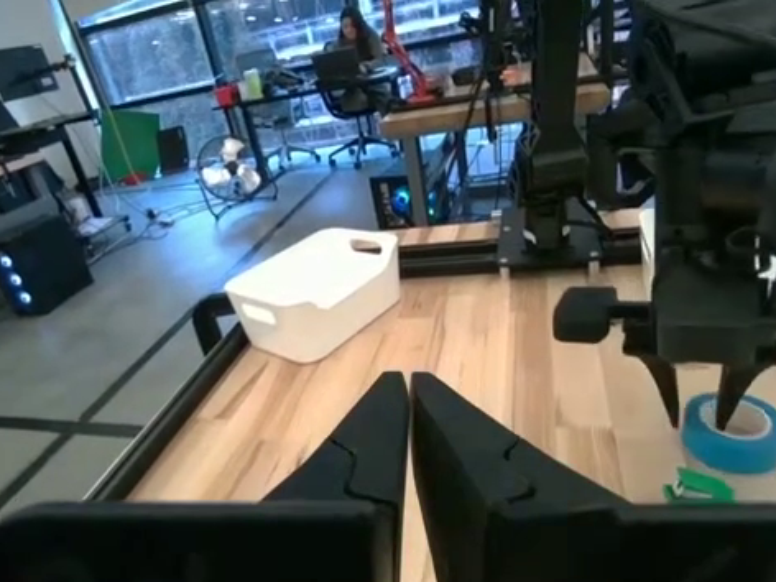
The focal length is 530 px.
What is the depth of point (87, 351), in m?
2.671
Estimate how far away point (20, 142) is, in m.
3.526
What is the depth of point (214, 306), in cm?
70.7
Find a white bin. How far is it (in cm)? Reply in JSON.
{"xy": [329, 309], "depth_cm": 58.8}
